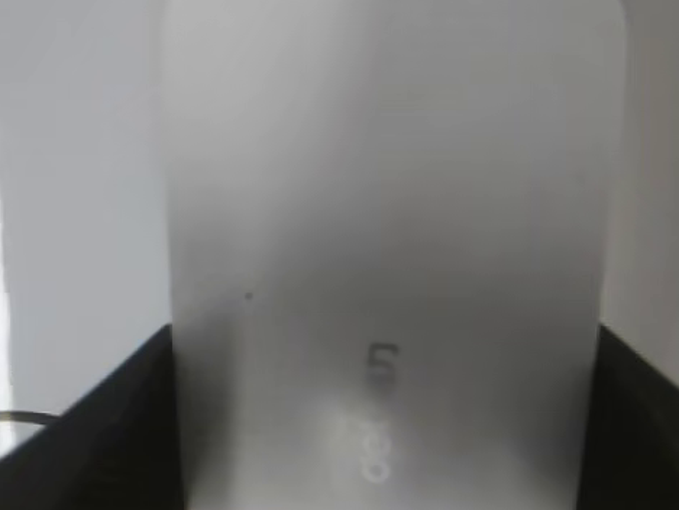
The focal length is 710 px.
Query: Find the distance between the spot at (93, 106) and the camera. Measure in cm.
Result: 18.2 centimeters
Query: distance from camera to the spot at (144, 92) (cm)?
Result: 17.9 centimeters
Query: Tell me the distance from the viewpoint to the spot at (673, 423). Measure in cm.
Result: 8.5 centimeters
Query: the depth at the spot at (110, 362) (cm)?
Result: 19.8 centimeters
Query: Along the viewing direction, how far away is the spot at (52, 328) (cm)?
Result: 19.8 centimeters
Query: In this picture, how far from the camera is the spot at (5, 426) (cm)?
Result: 20.7 centimeters
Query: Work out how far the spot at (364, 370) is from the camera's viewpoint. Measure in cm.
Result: 10.8 centimeters
